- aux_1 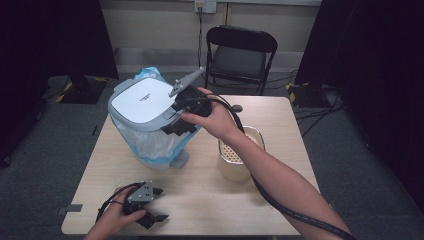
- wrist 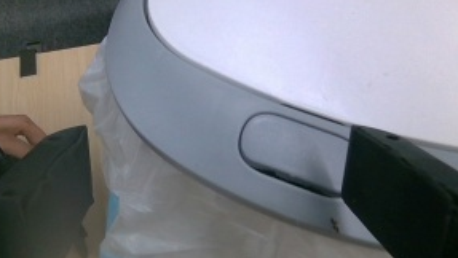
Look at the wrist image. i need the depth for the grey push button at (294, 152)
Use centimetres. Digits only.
11.9
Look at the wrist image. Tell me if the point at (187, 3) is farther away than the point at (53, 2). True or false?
false
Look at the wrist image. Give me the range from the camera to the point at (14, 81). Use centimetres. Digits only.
40.8
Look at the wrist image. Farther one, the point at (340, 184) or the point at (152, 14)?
point at (152, 14)
